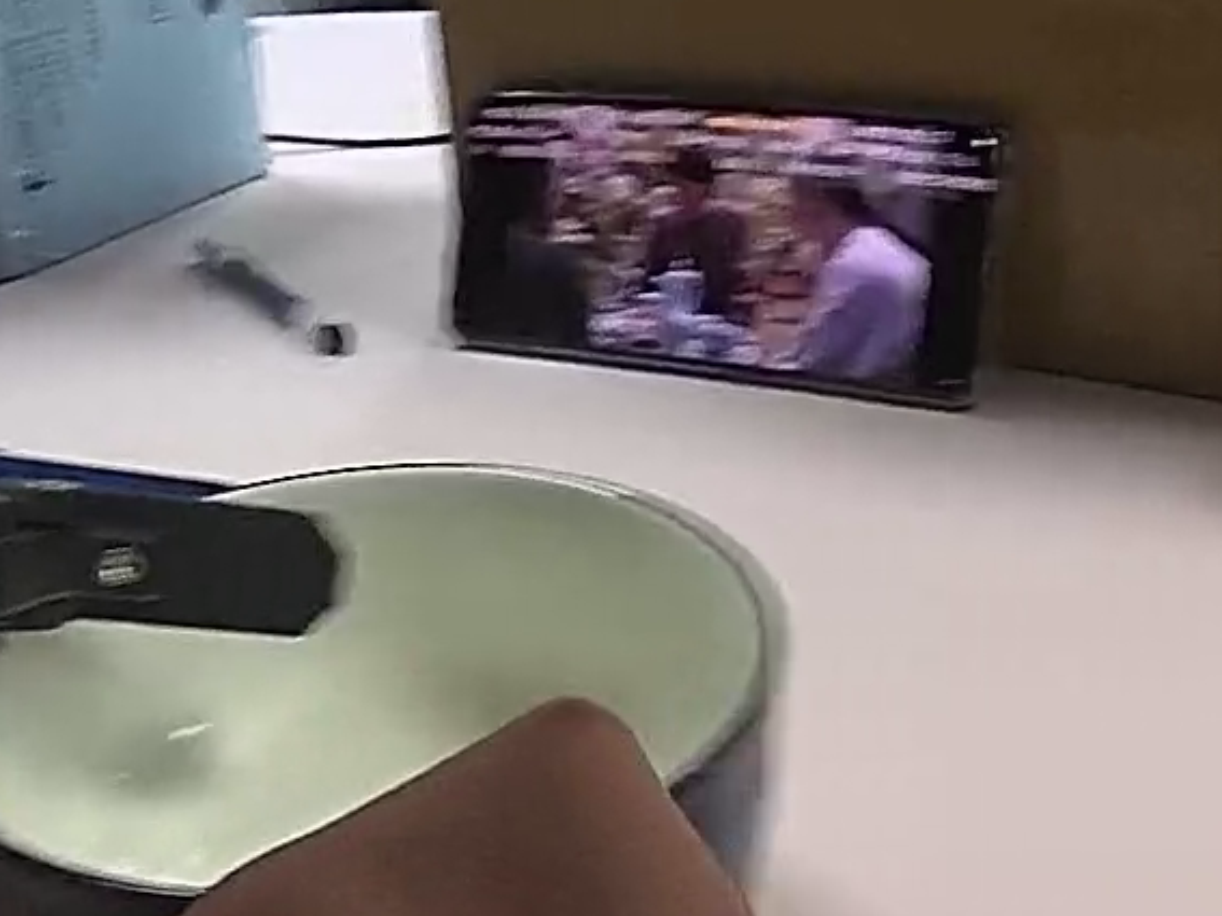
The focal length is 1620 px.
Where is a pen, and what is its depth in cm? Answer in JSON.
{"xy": [229, 272], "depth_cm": 56.1}
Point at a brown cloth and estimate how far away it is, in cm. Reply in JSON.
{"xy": [529, 876], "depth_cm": 12.2}
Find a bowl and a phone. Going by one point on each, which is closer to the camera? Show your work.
Bowl: at (98, 768), depth ≈ 22.9 cm
Phone: at (744, 242), depth ≈ 42.7 cm
Depths: 22.9 < 42.7
Answer: bowl
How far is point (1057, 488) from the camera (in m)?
0.36
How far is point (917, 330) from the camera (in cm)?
40.6
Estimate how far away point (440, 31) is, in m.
0.47
